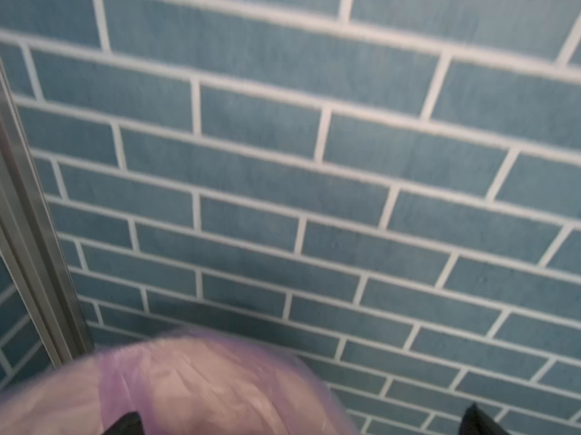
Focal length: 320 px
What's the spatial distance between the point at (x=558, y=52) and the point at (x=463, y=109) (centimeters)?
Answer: about 5.2 centimeters
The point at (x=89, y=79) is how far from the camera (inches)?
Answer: about 9.7 inches
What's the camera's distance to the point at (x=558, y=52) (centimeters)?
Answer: about 18.2 centimeters
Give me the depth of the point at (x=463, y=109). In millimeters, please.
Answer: about 205 millimeters
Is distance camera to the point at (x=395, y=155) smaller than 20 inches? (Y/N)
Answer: Y
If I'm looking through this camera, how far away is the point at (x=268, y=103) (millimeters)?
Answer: about 229 millimeters
